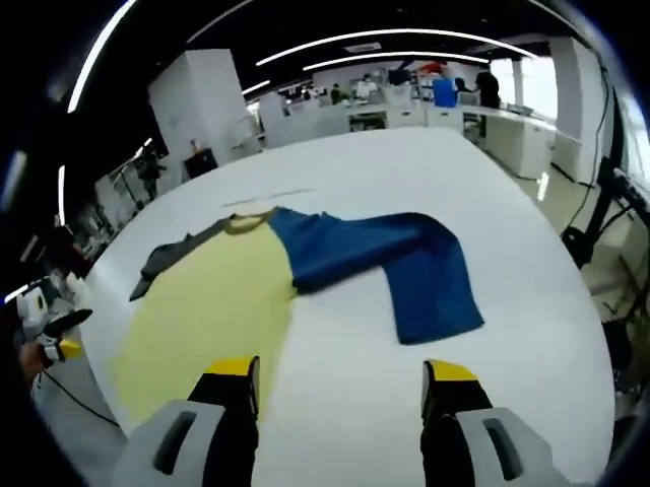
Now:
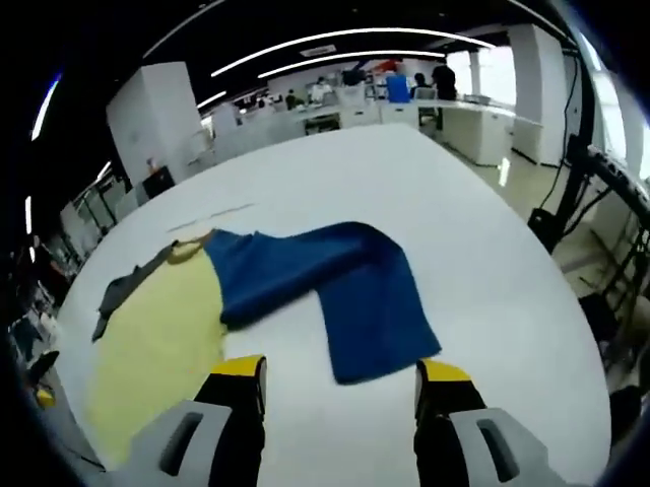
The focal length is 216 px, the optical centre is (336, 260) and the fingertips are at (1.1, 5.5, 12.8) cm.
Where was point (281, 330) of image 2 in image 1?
[348, 297]
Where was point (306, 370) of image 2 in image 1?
[371, 332]
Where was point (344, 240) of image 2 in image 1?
[407, 227]
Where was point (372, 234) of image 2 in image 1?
[432, 224]
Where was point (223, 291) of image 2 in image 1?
[292, 261]
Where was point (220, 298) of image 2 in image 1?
[289, 267]
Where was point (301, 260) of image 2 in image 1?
[368, 240]
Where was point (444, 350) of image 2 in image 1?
[486, 324]
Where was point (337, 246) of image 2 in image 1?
[401, 231]
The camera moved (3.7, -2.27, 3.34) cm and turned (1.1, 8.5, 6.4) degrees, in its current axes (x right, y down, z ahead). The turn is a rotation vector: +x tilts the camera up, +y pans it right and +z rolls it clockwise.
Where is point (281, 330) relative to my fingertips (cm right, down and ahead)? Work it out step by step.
Same point in image 1: (348, 297)
Lens distortion: too large to triangulate
Depth by eye ≈ 19.0 cm
Right of the camera ≈ -5.1 cm
Down from the camera ≈ 6.5 cm
Offset = (right, down, depth) - fingertips = (-5.1, 6.5, 19.0) - (1.1, 5.5, 12.8) = (-6.2, 1.0, 6.2) cm
Between the fingers? no
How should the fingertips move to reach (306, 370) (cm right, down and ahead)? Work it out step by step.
Same point in image 1: (371, 332)
Lens distortion: too large to triangulate
Depth by eye ≈ 15.8 cm
Right of the camera ≈ -2.4 cm
Down from the camera ≈ 8.9 cm
Offset = (right, down, depth) - fingertips = (-2.4, 8.9, 15.8) - (1.1, 5.5, 12.8) = (-3.5, 3.4, 3.0) cm
Between the fingers? no
